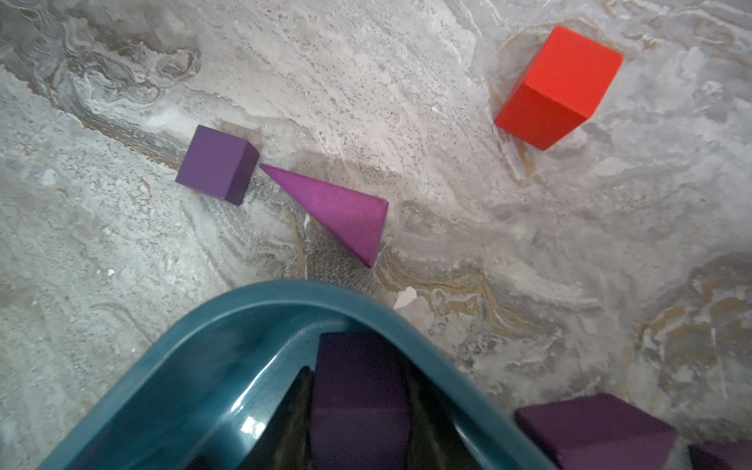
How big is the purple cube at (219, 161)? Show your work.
Actual span ~ 3.1 cm
Opposite edges: (207, 195), (230, 134)
Span in the image = sqrt((230 - 207)**2 + (195 - 134)**2) = 65 px
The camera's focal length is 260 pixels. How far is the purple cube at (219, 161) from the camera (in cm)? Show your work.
Distance = focal length * actual span / span in the image = 260 * 3.1 / 65 = 12.4 cm
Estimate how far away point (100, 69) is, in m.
0.165
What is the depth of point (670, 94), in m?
0.129
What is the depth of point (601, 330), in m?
0.117
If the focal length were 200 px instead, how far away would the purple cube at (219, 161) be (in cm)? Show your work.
Distance = focal length * actual span / span in the image = 200 * 3.1 / 65 = 9.5 cm
